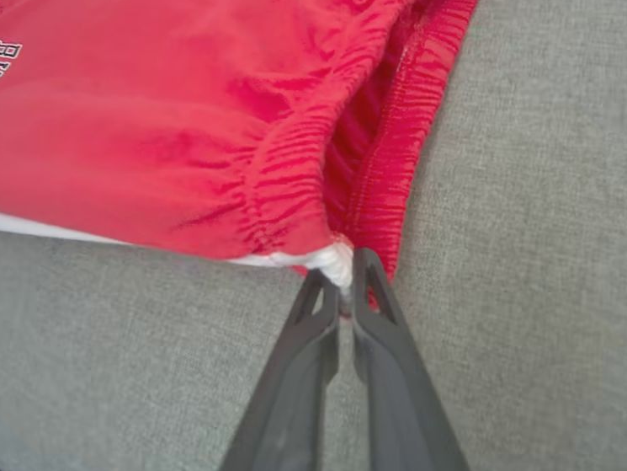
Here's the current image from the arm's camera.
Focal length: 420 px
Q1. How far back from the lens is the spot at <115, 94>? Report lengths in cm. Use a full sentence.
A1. Seen from the camera, the spot at <115, 94> lies at a depth of 17.2 centimeters.

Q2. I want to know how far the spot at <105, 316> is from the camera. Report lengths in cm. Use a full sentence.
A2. Along the camera's viewing axis, the spot at <105, 316> is 16.2 centimeters out.

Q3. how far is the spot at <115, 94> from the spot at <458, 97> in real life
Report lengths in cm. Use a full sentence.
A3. Taking depth into account, the spot at <458, 97> and the spot at <115, 94> are 13.4 centimeters apart.

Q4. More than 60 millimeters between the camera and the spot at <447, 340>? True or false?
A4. True.

